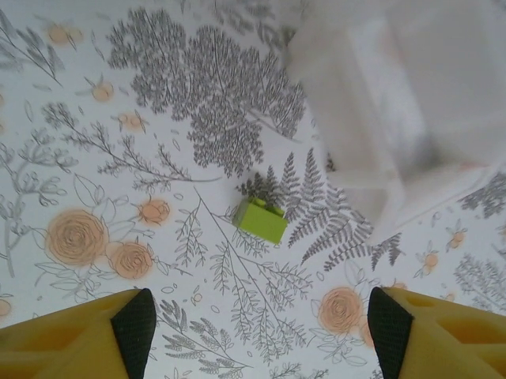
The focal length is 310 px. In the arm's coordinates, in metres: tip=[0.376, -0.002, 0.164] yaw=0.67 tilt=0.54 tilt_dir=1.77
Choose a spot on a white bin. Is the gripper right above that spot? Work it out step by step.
White bin: at (403, 103)
Where the gripper would land: (210, 239)
Gap right in the image ≈ 0.173 m
Gap up in the image ≈ 0.114 m
Image right, in the arm's axes = (cos(yaw), sin(yaw)) = (cos(0.67), sin(0.67)) = (0.784, 0.621)
Image up, in the arm's axes = (-sin(yaw), cos(yaw)) = (-0.621, 0.784)
Move = gap right · image right + gap up · image up = 0.173 · (0.784, 0.621) + 0.114 · (-0.621, 0.784) = (0.065, 0.197) m
New position = tip + move = (0.376, -0.002) + (0.065, 0.197) = (0.441, 0.195) m
Length of the move = √(0.065² + 0.197²) = 0.207 m
Lined up (within 0.02 m)? 0.207 ≥ 0.02, so no
